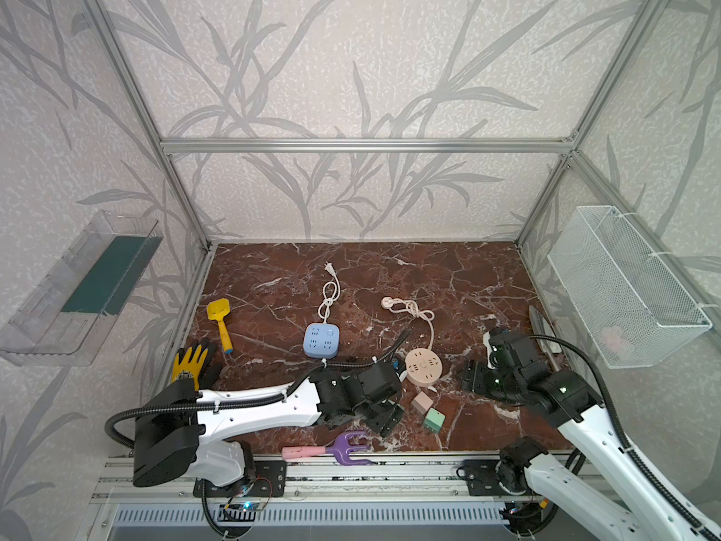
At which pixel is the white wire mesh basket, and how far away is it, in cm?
(628, 321), 78.2 cm
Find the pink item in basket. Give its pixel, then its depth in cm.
(610, 336), 76.1 cm
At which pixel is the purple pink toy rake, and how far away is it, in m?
(341, 448), 0.782 m
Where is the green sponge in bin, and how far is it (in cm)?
(113, 277), 65.2 cm
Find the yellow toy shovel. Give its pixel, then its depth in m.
(217, 309), 1.028 m
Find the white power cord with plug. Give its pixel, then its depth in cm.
(331, 290), 109.6 cm
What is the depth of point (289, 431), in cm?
82.1
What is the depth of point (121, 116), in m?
0.835
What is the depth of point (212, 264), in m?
1.179
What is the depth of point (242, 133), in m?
0.958
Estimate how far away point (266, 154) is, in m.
1.014
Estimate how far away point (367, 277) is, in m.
1.141
